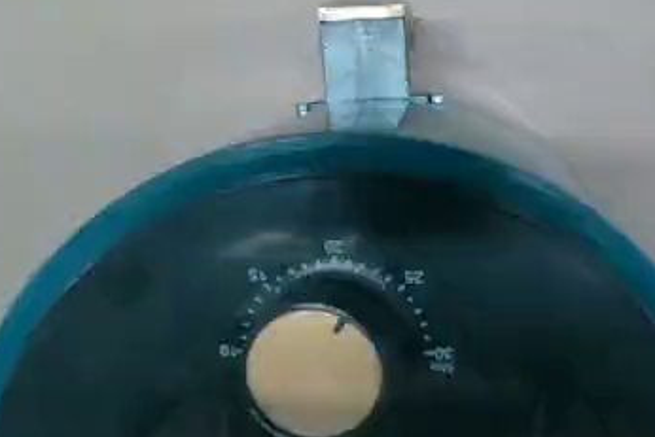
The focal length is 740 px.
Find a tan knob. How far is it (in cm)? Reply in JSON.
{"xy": [313, 375], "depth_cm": 16.1}
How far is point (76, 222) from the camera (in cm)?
44.8
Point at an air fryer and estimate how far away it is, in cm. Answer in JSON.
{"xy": [618, 371], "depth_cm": 18.0}
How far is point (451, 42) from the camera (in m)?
0.428
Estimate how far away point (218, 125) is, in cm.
43.8
